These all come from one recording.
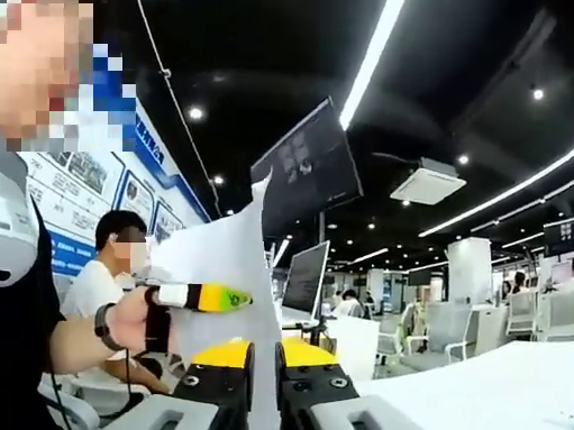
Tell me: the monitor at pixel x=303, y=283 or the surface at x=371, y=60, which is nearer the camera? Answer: monitor at pixel x=303, y=283
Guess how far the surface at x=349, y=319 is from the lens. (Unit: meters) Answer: 2.06
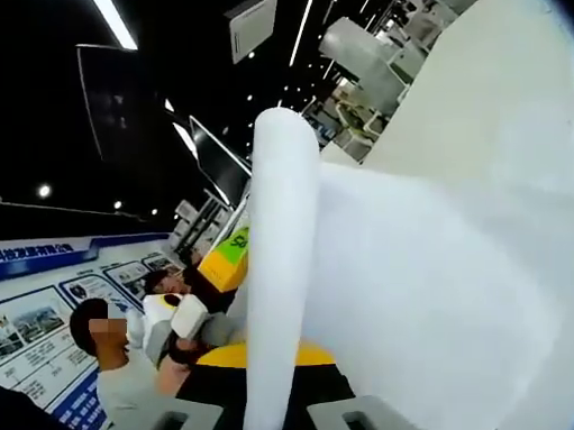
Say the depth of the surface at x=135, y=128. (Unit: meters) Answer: 0.62
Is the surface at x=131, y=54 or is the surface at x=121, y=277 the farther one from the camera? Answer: surface at x=121, y=277
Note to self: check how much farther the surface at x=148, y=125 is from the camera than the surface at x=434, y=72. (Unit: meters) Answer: 0.23
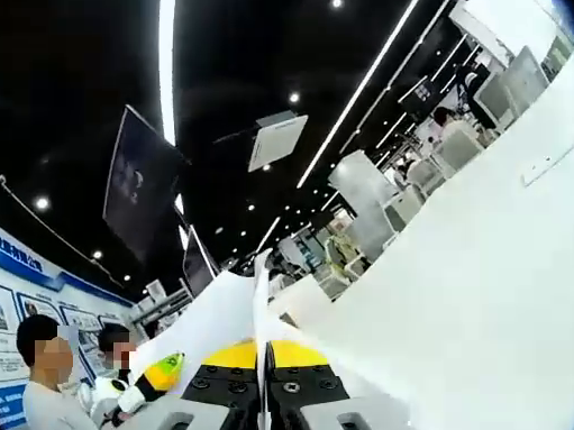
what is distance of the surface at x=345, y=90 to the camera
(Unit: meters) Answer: 3.81
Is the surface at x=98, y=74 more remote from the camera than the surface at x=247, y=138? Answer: no
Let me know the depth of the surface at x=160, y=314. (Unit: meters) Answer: 4.11
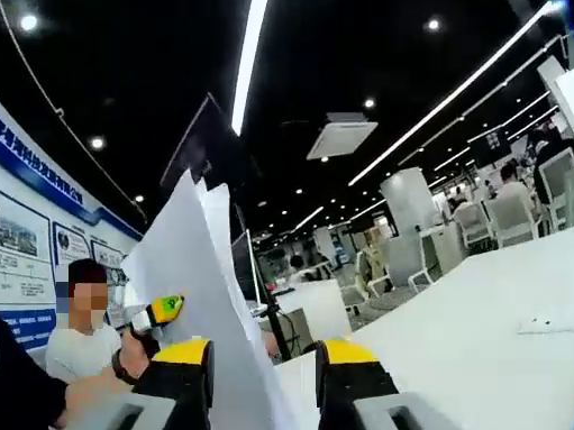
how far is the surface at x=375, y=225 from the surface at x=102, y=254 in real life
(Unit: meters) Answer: 5.59
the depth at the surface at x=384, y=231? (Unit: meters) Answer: 5.54
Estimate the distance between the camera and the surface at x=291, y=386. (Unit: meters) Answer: 0.38
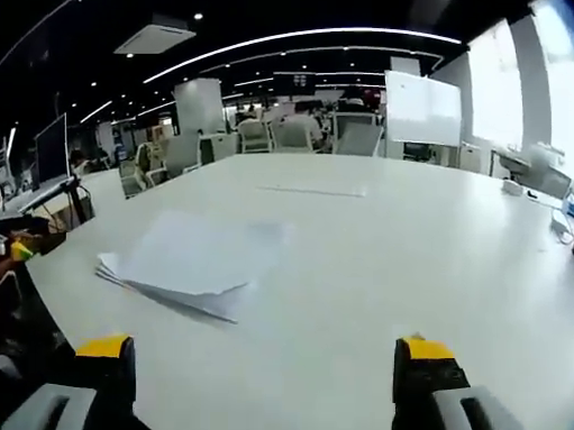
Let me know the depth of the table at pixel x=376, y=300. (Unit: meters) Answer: 0.25
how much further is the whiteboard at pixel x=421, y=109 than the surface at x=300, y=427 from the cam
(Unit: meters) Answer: 1.52
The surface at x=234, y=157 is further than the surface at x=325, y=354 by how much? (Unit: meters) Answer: 1.02
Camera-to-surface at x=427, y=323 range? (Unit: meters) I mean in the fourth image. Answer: 0.44
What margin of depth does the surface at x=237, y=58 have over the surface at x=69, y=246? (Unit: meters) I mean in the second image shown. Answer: 1.05
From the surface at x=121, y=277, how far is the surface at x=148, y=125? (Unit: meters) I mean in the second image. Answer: 2.37
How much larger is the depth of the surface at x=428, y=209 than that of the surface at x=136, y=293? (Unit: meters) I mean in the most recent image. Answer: 0.21
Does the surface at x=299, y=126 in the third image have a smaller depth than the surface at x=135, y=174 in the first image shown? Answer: no
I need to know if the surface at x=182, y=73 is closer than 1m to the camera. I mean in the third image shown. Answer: no
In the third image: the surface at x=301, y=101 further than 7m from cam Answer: no
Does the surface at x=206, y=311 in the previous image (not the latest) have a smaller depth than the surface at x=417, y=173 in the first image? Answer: yes
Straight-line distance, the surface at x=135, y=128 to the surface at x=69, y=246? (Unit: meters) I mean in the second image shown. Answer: 2.31
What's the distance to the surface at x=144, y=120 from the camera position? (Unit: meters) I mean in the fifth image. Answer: 4.69
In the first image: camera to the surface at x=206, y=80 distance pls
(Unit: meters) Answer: 2.03
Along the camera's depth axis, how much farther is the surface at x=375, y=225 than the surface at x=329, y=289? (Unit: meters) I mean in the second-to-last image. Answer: 3.59
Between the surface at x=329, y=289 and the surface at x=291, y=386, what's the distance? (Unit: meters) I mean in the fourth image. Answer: 1.69
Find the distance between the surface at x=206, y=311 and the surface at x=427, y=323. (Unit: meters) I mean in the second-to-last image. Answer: 0.50
